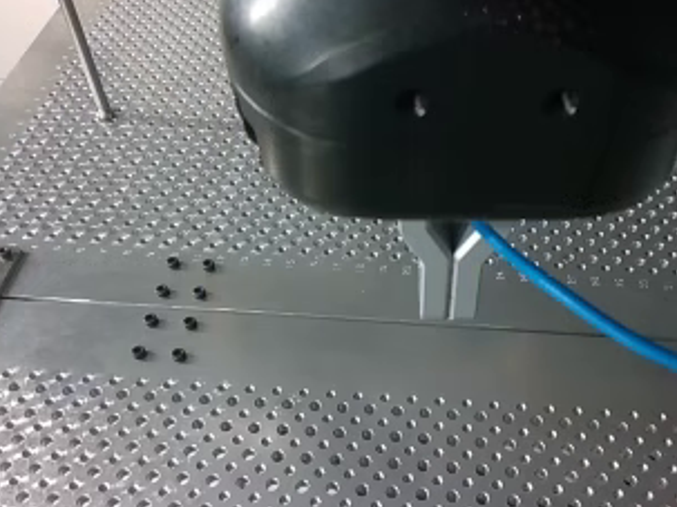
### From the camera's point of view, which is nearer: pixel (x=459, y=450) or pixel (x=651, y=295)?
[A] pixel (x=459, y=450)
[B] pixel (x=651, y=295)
[A]

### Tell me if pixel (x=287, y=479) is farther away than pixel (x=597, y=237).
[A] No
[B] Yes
[A]

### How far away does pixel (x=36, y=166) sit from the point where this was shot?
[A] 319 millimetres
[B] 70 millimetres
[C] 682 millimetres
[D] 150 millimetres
[C]

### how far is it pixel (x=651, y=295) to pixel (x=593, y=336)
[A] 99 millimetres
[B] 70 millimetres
[B]

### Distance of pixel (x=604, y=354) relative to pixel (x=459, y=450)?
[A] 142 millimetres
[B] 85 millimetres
[A]

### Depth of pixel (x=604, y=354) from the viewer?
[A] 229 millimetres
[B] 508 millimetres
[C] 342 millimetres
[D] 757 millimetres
[B]

